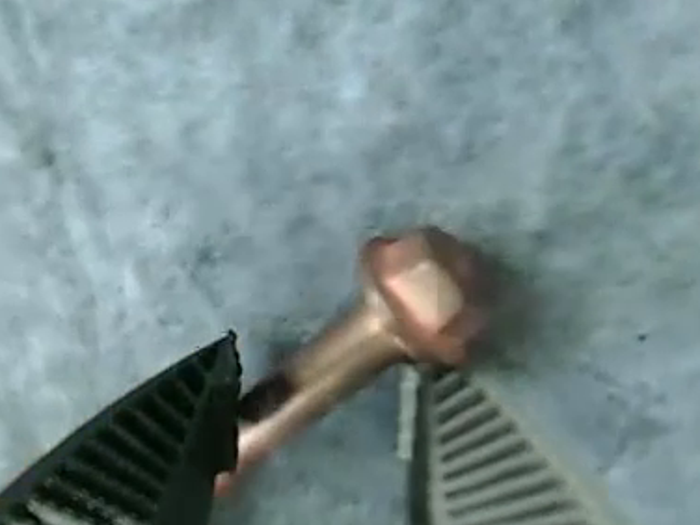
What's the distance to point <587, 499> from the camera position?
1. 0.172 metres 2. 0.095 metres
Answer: 2
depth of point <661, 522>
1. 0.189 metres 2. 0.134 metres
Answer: 2
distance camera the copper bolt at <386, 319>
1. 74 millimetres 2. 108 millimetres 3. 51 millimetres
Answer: 2
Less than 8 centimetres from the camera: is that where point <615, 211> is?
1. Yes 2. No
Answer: 2
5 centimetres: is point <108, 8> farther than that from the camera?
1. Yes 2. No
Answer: 1
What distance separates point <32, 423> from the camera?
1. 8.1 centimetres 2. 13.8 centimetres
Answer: 2
